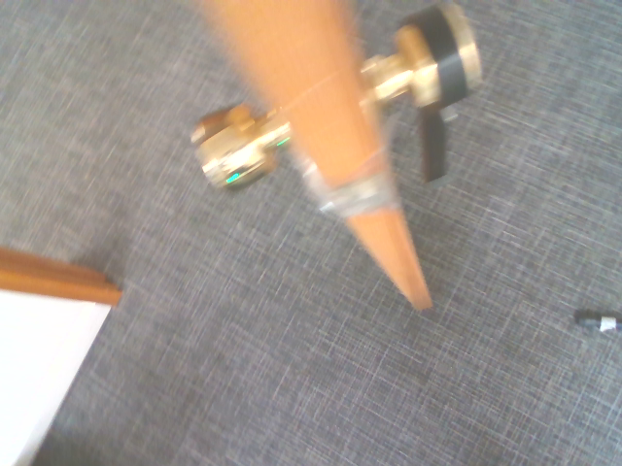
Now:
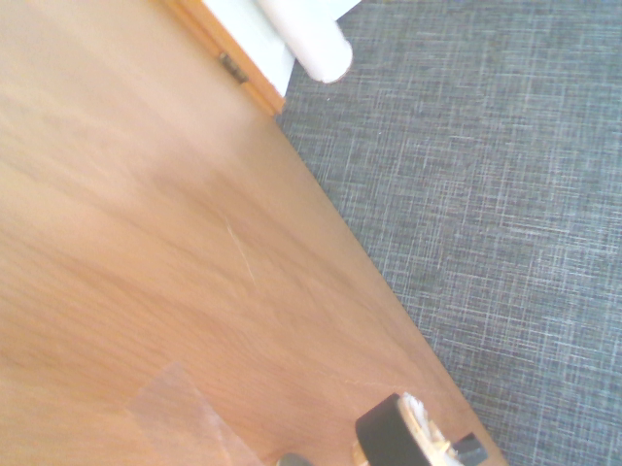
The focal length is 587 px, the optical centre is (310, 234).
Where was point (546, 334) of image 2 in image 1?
[488, 207]
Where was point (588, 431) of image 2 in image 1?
[500, 292]
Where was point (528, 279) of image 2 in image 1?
[486, 158]
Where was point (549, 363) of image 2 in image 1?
[483, 232]
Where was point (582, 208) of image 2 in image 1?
[551, 105]
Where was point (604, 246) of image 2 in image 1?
[559, 142]
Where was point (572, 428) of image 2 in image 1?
[487, 287]
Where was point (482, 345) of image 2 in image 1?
[431, 206]
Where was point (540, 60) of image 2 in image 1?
out of view
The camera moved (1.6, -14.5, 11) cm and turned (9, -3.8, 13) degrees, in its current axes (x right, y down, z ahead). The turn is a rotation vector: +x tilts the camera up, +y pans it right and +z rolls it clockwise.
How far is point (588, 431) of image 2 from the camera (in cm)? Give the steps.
Match in image 1: (500, 292)
Lens distortion: small
Corrected for the turn = (500, 292) rotated by (-9, 3.8, -13) degrees = (568, 338)
Parallax in y = 338 - 431 = -93 px
Pixels from centre = 338 - 234 = 104 px
Depth = (focal length * move down - pixels from centre * move ahead) / parallax = (587 * (-14.5) - 104 * 11) / (-93) = (-8511.5 - 1144) / (-93) = -9655.5 / (-93) = 103.8 cm
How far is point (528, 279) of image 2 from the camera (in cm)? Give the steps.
Match in image 1: (486, 158)
Lens distortion: small
Corrected for the turn = (486, 158) rotated by (-9, 3.8, -13) degrees = (515, 207)
Parallax in y = 207 - 279 = -72 px
Pixels from centre = 207 - 234 = -27 px
Depth = (focal length * move down - pixels from centre * move ahead) / parallax = (587 * (-14.5) - (-27) * 11) / (-72) = (-8511.5 - (-297)) / (-72) = -8214.5 / (-72) = 114.1 cm
